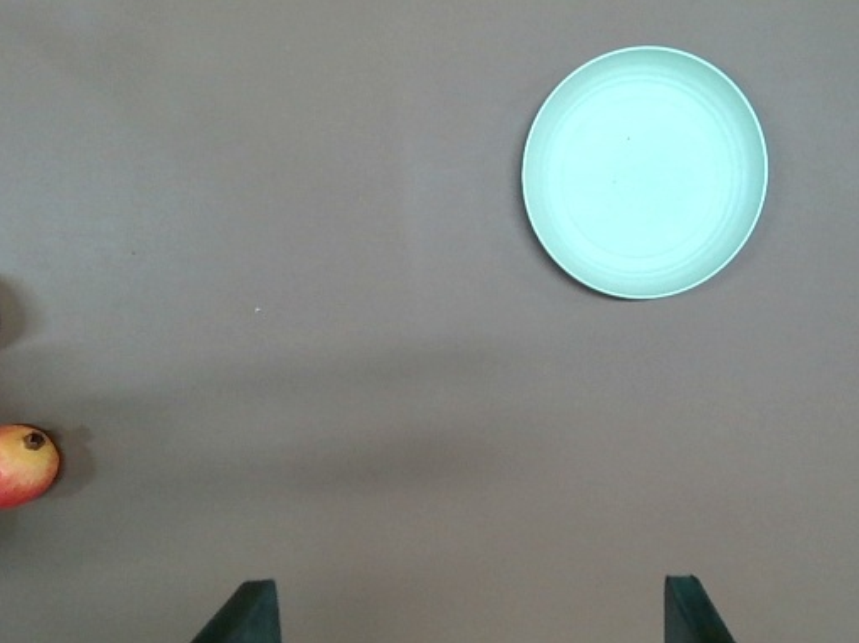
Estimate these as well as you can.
Q: Suppose a camera move to centre the apple is too large. Which side of centre will the apple end up on, left or right?
A: right B: left
A: A: right
Q: To get the apple out of the picture by the shortest sideways route, do I slide it left or right?
A: right B: left
A: B: left
